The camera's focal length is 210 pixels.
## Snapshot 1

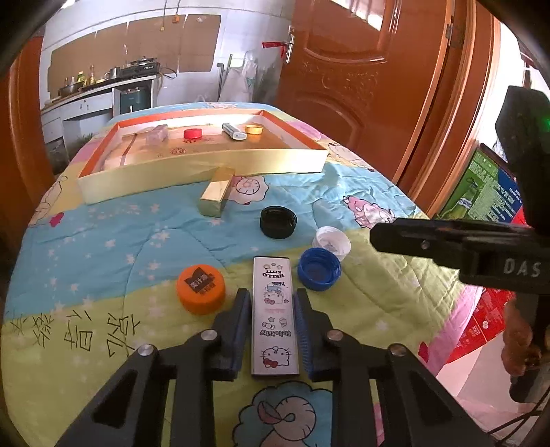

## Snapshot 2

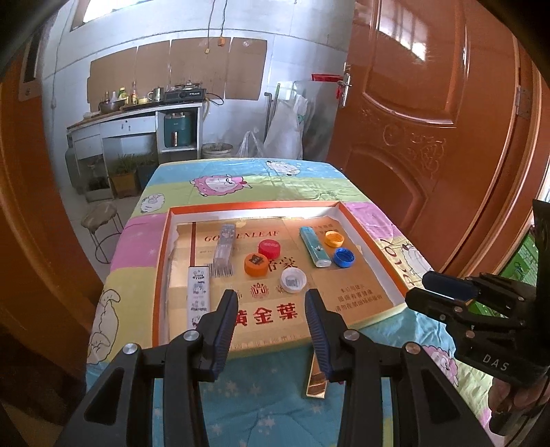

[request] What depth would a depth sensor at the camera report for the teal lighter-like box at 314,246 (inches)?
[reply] 11.7 inches
